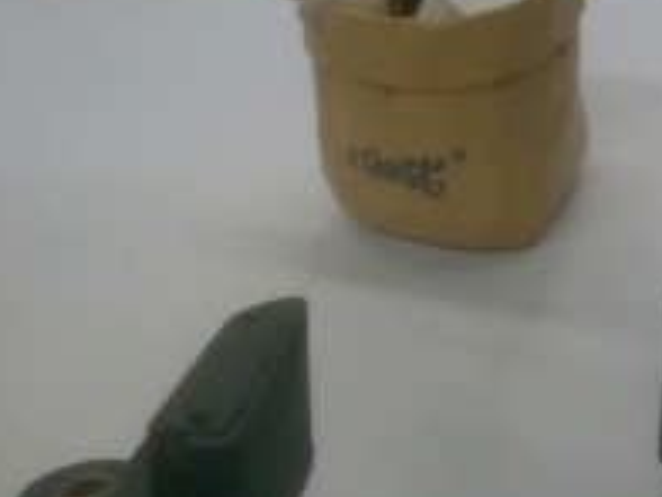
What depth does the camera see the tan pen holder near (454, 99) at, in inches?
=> 7.5 inches.
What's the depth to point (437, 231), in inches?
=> 8.7 inches.
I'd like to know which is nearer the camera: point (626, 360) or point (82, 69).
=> Point (626, 360).
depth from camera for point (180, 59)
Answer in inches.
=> 15.6 inches.
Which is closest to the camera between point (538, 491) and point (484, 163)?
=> Point (538, 491).
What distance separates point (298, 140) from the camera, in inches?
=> 12.0 inches.
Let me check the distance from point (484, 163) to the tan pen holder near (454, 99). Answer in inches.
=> 0.8 inches.
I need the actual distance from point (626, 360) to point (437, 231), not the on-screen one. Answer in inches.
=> 2.7 inches.
